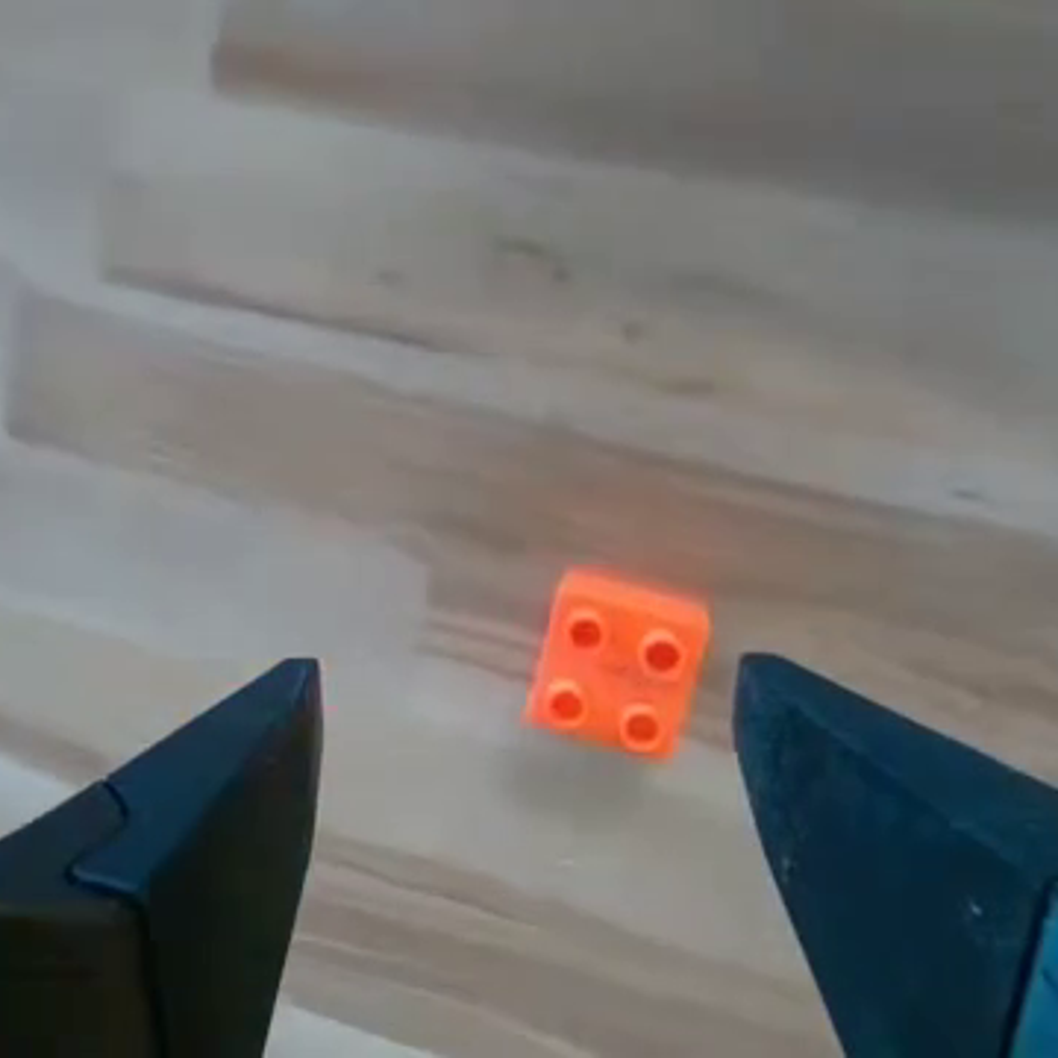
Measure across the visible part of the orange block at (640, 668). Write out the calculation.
True span ≈ 3.2 cm
Edges: (546, 643), (696, 684)
Apparent span = √((696 - 546)² + (684 - 643)²) = 156 px
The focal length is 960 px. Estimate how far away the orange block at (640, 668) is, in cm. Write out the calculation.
Depth = focal length · true span / apparent span = 960 · 3.2 / 156 = 19.7 cm
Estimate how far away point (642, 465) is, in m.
0.215
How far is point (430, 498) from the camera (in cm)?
22.6
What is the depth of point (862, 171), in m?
0.197
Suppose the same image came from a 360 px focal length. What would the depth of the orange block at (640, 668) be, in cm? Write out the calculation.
Depth = focal length · true span / apparent span = 360 · 3.2 / 156 = 7.4 cm
